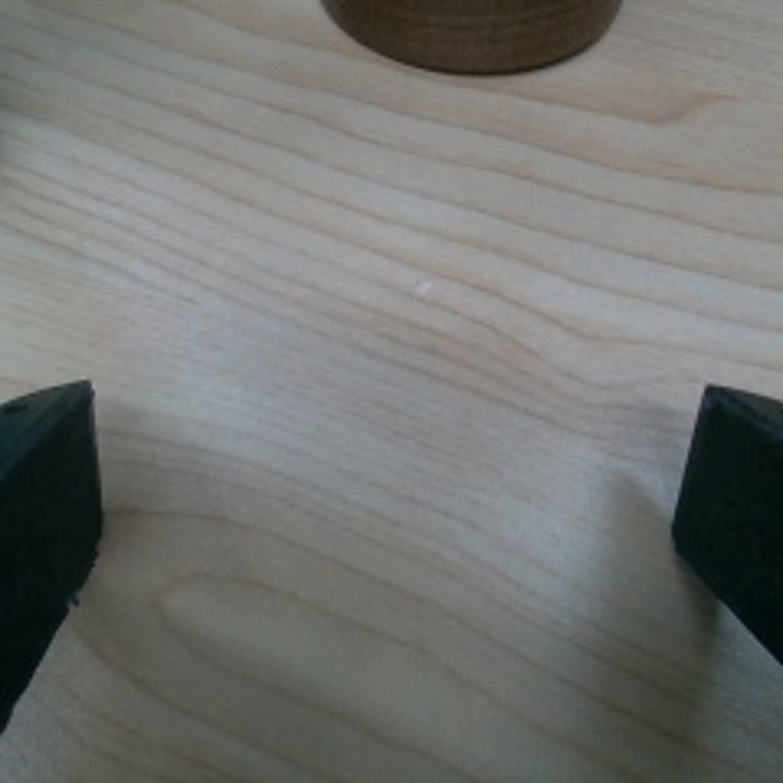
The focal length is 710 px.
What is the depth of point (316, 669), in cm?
9.1
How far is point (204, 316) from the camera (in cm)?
11.6
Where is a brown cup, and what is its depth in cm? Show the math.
Pixel: (460, 37)
Opposite edges: (355, 37), (597, 37)
Apparent size = 597 - 355 = 242 px
Physical size ≈ 4.9 cm
Distance = focal length · physical size / apparent size = 710 · 4.9 / 242 = 14.4 cm
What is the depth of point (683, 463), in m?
0.10
